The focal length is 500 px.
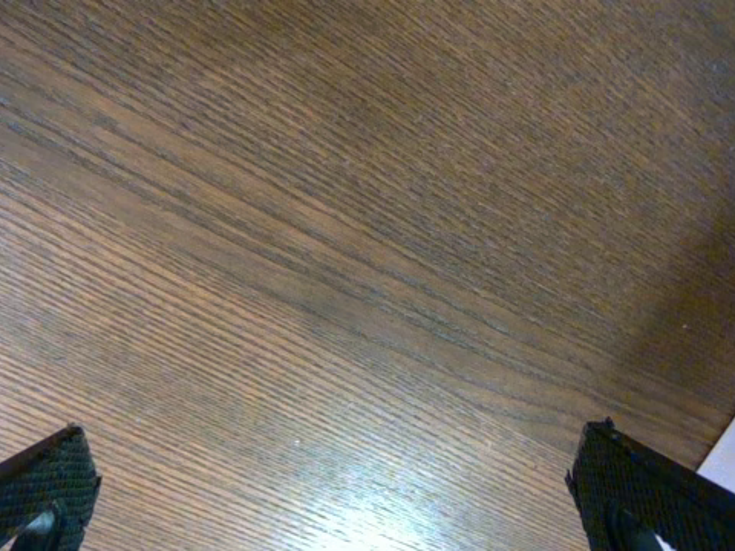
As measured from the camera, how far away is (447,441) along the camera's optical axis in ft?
0.558

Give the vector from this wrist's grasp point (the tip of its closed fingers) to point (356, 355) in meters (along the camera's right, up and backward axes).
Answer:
(0.003, 0.009, -0.062)

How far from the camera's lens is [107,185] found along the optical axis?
0.132 metres

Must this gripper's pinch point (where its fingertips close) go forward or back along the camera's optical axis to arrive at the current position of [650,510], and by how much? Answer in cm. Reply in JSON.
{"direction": "back", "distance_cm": 2.0}

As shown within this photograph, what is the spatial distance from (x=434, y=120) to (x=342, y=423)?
9.8 cm

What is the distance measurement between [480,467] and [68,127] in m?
0.166

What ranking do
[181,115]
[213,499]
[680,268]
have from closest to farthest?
[181,115], [213,499], [680,268]

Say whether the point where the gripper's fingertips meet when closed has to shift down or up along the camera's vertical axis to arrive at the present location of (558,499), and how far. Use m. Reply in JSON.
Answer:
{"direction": "down", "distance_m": 0.048}

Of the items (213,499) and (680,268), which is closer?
(213,499)

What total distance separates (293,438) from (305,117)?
99mm

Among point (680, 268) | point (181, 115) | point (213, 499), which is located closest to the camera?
point (181, 115)

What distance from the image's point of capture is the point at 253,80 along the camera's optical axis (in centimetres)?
13.5

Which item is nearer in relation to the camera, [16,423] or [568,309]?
[16,423]

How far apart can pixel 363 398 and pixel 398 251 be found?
0.159ft

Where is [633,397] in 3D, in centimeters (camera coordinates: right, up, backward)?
(9.5, -4.4, -18.3)

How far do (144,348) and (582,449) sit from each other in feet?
0.381

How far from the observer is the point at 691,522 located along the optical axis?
68mm

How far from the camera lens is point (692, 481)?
0.072 metres

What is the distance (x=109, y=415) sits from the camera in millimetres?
143

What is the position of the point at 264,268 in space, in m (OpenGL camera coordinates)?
(-0.031, 0.002, -0.145)

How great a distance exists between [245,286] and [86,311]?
0.149 feet

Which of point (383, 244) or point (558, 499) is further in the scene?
point (558, 499)

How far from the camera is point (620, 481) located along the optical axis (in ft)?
0.271

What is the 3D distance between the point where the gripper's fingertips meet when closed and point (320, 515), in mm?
84

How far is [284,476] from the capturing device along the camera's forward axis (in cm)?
15.9

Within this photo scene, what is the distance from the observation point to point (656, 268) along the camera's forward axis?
17.5cm

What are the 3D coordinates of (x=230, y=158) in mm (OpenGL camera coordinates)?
(-39, 33, -138)
